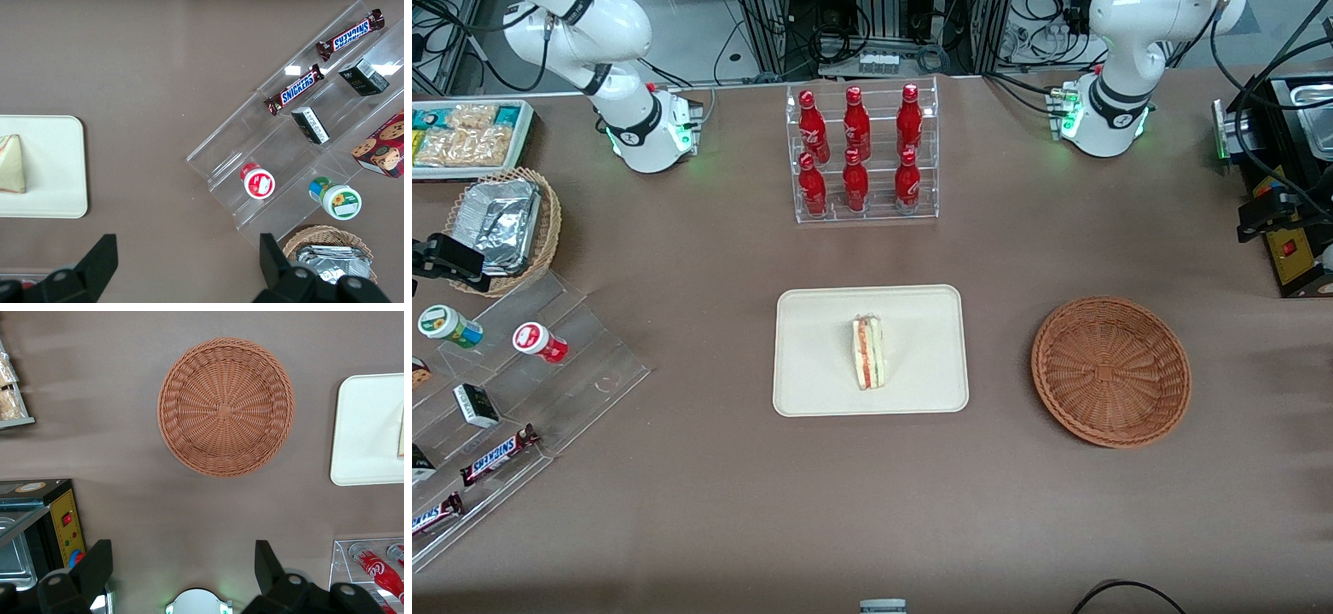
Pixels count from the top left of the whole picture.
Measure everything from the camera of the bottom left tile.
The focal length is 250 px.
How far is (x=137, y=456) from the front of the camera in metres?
0.613

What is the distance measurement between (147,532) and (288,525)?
38.7 centimetres

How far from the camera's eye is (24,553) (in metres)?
0.554

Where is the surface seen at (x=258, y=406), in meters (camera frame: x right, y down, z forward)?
(0.125, -0.135, 0.560)

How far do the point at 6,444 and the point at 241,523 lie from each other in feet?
2.069

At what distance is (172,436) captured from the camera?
0.556 metres

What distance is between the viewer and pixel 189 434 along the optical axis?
1.910 feet

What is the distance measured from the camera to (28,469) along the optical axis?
0.625 m

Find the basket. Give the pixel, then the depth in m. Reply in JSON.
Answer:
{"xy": [226, 405], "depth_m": 0.559}

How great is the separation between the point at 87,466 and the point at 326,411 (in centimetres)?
60.5

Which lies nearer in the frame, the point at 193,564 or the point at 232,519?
the point at 232,519

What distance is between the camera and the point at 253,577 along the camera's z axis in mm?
718

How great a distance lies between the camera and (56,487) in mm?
565

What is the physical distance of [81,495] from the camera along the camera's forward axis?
644mm

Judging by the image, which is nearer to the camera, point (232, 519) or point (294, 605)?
point (294, 605)

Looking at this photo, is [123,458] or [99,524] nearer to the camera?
[123,458]

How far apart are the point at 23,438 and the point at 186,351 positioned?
455 millimetres

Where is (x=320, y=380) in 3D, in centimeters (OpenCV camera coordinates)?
(26.9, -19.5, 55.8)
